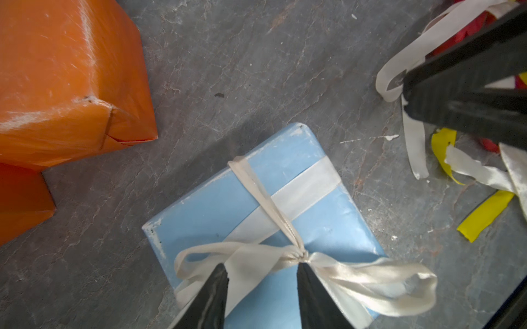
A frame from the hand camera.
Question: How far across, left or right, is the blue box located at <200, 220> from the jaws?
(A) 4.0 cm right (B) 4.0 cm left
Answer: (B)

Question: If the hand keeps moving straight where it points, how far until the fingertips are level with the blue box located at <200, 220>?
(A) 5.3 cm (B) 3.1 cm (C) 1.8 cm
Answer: (B)

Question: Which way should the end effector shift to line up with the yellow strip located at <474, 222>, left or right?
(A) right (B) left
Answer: (A)

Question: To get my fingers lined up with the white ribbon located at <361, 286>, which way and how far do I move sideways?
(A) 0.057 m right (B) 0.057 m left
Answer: (A)

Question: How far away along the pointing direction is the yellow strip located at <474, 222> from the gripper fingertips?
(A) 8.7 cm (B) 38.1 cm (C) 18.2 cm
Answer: (A)

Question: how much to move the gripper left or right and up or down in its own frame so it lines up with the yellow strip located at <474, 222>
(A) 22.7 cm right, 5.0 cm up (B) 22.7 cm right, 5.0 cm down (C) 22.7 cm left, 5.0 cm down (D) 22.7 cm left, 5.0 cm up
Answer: (B)

